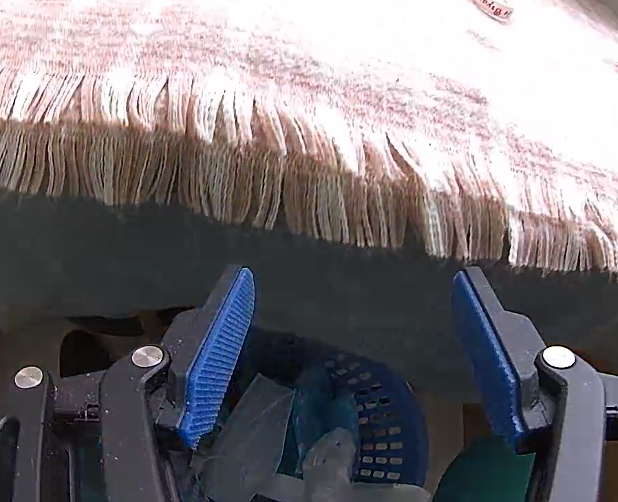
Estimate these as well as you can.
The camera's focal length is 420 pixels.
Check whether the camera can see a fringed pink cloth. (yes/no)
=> Yes
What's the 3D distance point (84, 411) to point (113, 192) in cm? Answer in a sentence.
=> The straight-line distance between point (84, 411) and point (113, 192) is 8.4 centimetres.
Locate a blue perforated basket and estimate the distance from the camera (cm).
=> (384, 427), 43.1 centimetres
